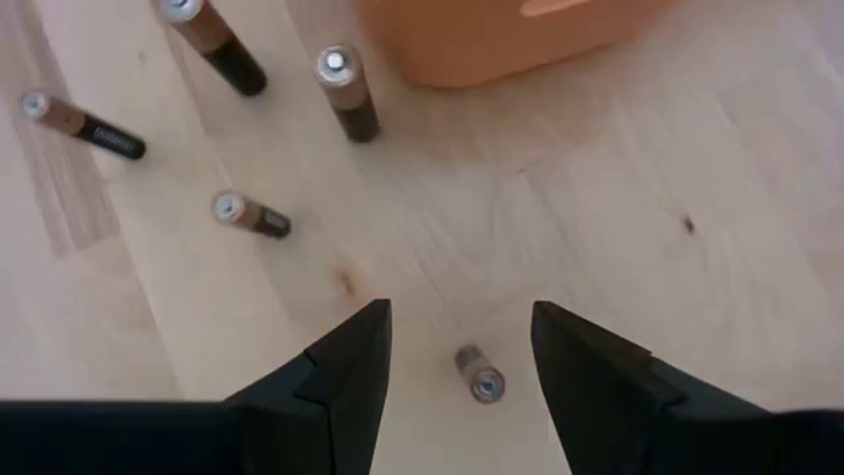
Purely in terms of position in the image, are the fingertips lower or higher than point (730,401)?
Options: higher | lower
higher
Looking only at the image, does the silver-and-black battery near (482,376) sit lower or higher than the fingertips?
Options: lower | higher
lower
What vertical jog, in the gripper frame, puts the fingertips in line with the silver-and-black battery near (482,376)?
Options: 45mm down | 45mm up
45mm down
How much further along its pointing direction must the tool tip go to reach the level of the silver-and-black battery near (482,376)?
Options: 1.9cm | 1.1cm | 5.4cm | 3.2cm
3.2cm
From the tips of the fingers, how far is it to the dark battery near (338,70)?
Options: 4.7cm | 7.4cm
7.4cm
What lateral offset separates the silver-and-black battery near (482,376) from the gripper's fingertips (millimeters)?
10mm to the right
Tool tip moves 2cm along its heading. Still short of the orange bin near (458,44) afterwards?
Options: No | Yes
Yes
